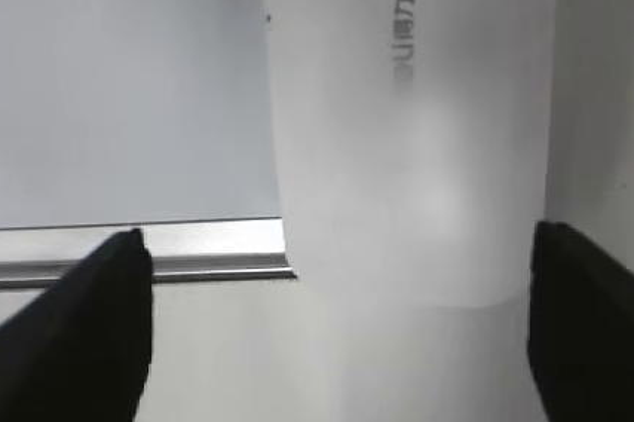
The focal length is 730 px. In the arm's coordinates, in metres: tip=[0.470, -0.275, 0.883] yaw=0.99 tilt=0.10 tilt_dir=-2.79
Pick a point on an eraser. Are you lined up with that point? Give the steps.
Eraser: pixel (409, 61)
Spot straight below the gripper: (350, 162)
Gap right in the image ~ 0.012 m
Gap up in the image ~ 0.023 m
Image right, in the arm's axes = (cos(yaw), sin(yaw)) = (cos(0.99), sin(0.99)) = (0.549, 0.836)
Image up, in the arm's axes = (-sin(yaw), cos(yaw)) = (-0.836, 0.549)
Move = gap right * image right + gap up * image up = 0.012 * (0.549, 0.836) + 0.023 * (-0.836, 0.549) = (-0.013, 0.023) m
Goal = tip + move = (0.470, -0.275) + (-0.013, 0.023) = (0.457, -0.252) m
Length of the move = sqrt((-0.013)**2 + 0.023**2) = 0.026 m
Lined up (within 0.02 m)? 0.026 >= 0.02, so no
